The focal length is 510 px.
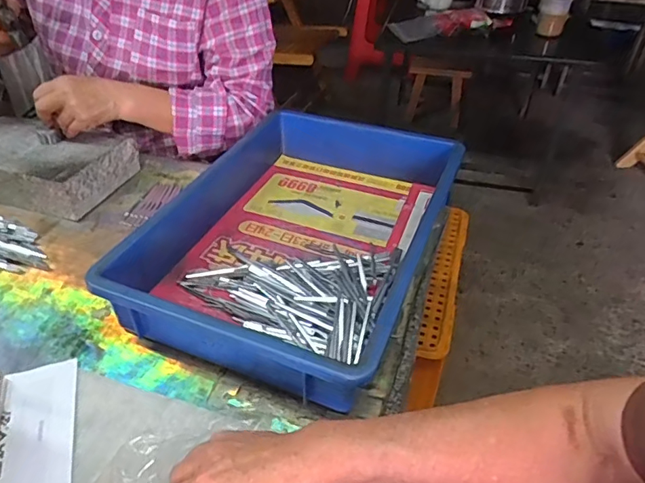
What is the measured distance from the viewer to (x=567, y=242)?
1426mm

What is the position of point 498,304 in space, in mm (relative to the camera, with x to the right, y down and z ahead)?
(431, 156, 1293)

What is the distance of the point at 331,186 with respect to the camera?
73.3 cm

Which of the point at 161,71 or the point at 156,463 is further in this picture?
the point at 161,71

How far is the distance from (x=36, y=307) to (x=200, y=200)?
23.4cm

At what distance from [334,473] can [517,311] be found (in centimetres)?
103.9

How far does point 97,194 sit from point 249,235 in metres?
0.23

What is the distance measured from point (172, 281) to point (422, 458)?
1.123 feet

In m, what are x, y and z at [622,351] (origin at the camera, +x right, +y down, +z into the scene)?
(0.645, 0.239, 1.150)

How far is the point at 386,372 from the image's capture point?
48.4 cm

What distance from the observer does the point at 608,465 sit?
12.65 inches

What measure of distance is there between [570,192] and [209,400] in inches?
56.85

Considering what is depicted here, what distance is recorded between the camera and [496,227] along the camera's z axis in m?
1.50

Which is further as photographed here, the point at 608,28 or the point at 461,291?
the point at 608,28

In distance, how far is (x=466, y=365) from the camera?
115.4 centimetres

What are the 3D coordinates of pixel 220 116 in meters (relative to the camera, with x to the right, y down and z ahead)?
(-0.154, -0.188, 0.764)

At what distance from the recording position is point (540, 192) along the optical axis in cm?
158.9

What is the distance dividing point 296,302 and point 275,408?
11.0 cm

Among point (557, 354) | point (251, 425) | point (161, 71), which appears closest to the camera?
point (251, 425)

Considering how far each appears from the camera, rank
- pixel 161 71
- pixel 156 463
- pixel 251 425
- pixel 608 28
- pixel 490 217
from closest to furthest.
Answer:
pixel 156 463 → pixel 251 425 → pixel 161 71 → pixel 490 217 → pixel 608 28

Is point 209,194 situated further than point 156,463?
Yes

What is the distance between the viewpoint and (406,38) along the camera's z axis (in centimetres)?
134.7

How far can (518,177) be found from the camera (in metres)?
1.61
